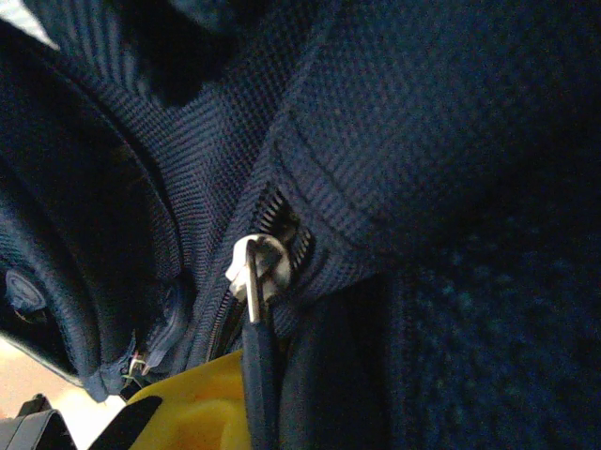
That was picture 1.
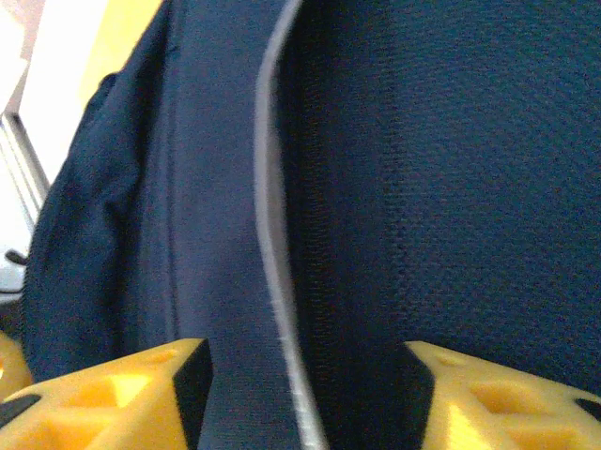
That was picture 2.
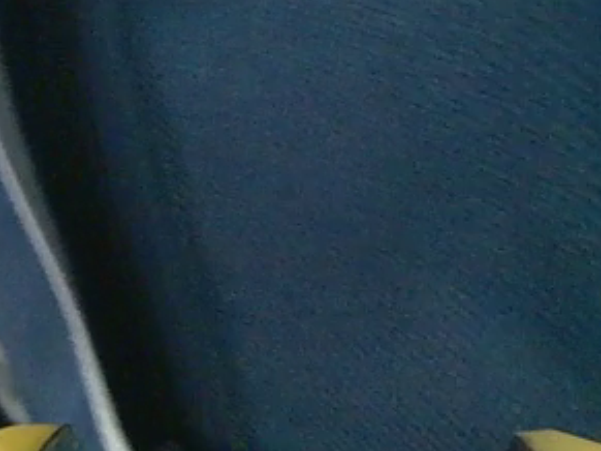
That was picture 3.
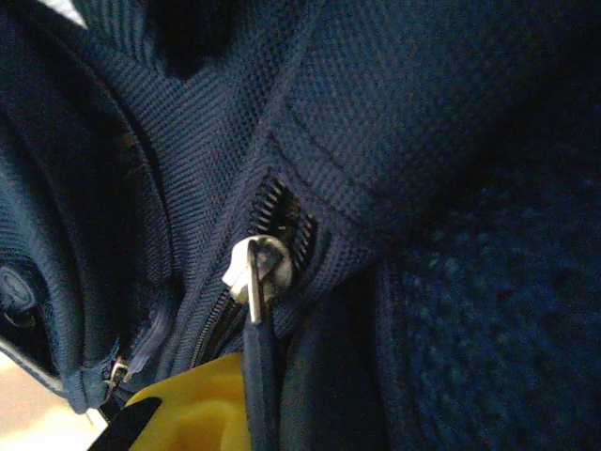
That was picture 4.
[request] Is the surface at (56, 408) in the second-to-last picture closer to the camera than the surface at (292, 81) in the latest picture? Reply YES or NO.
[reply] NO
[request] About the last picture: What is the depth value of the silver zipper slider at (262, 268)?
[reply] 0.083 m
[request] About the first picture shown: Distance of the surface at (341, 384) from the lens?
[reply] 0.062 m
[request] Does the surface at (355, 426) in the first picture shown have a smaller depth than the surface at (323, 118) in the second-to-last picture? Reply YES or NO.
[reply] YES
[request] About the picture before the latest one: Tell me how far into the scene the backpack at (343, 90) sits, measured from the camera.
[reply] 0.139 m
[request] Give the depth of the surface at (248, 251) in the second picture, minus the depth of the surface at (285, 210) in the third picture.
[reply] -0.044 m
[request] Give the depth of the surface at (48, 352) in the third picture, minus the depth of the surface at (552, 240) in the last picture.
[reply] 0.123 m
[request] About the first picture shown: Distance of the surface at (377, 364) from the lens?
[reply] 0.068 m
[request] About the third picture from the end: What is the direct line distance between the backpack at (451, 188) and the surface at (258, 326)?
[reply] 0.063 m
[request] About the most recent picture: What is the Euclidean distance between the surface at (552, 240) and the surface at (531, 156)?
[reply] 0.015 m
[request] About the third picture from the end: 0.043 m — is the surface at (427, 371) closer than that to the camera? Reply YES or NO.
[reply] NO
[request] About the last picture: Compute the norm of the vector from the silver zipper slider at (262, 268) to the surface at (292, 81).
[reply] 0.040 m
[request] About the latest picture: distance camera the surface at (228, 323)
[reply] 0.105 m
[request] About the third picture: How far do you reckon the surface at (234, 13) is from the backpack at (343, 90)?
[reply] 0.026 m
